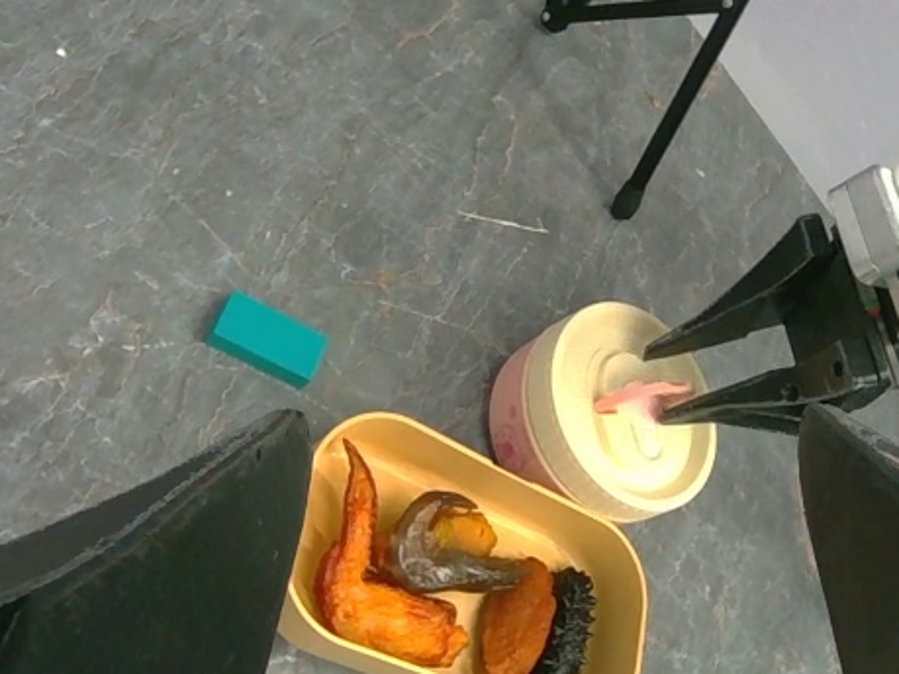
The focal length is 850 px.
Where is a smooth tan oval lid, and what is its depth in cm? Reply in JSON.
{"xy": [649, 459], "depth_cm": 44.1}
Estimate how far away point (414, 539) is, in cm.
38.0
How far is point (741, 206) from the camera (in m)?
0.726
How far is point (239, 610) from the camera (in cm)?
11.5
